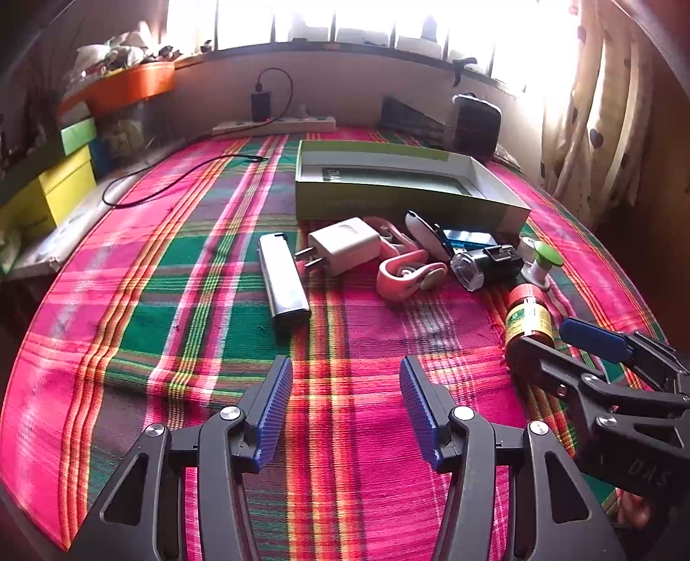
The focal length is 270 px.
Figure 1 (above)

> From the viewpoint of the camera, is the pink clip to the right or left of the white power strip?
right
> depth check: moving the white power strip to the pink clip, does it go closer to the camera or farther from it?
closer
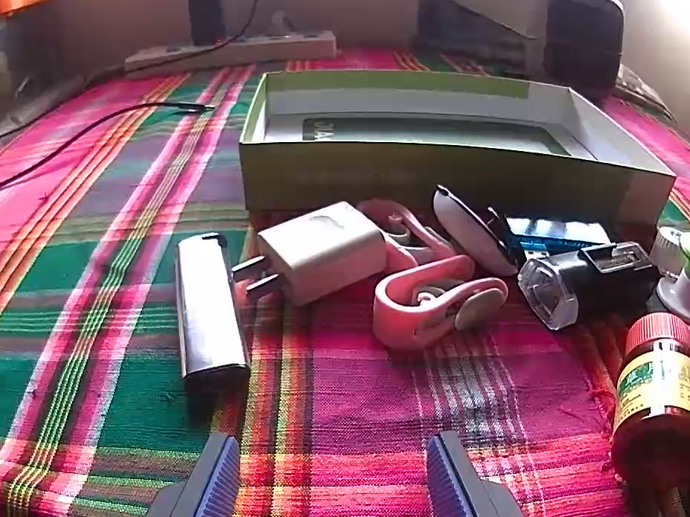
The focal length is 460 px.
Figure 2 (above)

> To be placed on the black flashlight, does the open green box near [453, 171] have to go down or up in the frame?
down
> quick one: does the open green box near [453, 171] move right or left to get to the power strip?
left
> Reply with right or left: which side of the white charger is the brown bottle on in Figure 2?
right
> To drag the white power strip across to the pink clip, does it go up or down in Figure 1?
down
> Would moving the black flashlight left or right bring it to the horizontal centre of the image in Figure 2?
left
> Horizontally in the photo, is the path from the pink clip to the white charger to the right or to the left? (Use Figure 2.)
left
